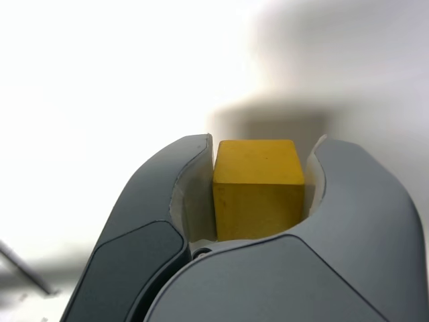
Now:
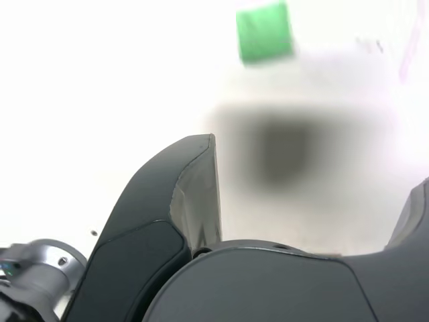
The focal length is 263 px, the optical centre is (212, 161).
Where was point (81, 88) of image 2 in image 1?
out of view
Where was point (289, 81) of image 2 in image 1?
out of view
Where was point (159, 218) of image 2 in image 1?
on the gripper
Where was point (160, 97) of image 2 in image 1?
out of view
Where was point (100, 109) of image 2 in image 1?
out of view
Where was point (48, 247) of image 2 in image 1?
out of view
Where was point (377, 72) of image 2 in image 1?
out of view
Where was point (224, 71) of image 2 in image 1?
out of view
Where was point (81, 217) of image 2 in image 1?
out of view
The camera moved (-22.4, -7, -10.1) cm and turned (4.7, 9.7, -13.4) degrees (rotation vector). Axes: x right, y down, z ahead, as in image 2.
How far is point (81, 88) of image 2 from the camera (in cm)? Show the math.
In image 1: out of view, so can't triangulate
Depth ≈ 26.8 cm
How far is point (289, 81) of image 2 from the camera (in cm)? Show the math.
In image 1: out of view, so can't triangulate
Depth ≈ 24.7 cm
